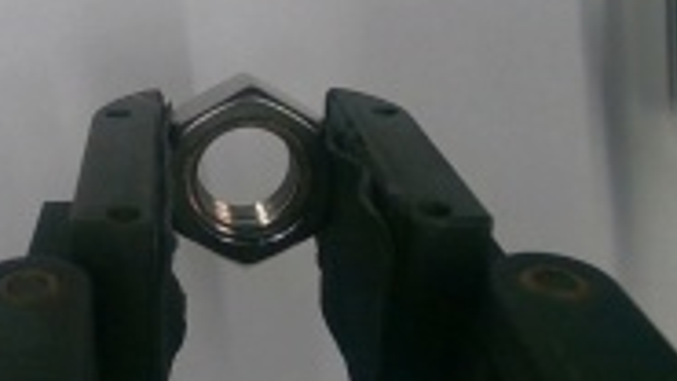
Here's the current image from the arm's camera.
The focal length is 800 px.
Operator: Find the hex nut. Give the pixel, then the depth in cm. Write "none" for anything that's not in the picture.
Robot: (239, 166), 13.2 cm
